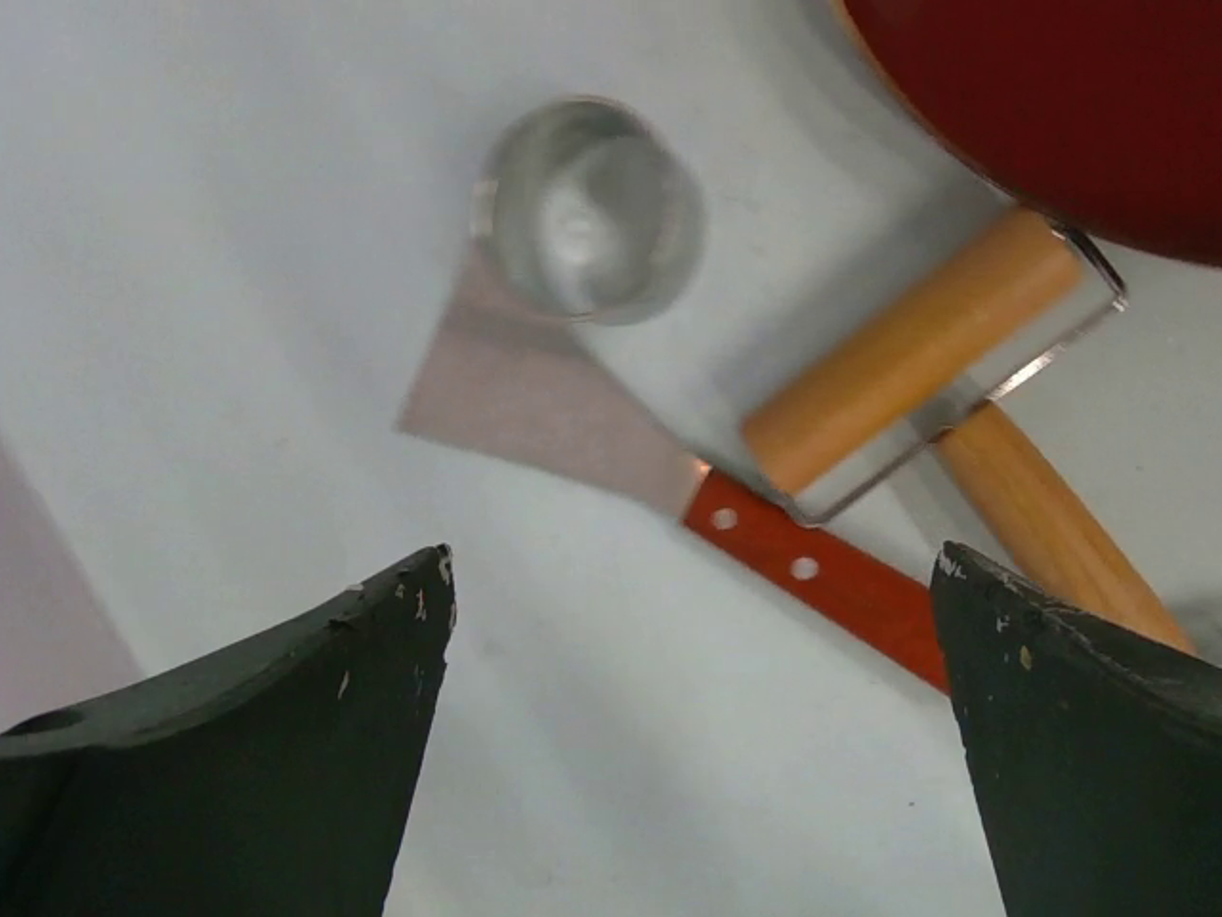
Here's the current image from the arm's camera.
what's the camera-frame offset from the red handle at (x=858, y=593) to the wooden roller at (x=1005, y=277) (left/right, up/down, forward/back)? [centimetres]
right by 3.7, up by 9.2, back by 2.4
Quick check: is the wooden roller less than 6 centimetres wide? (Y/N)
Y
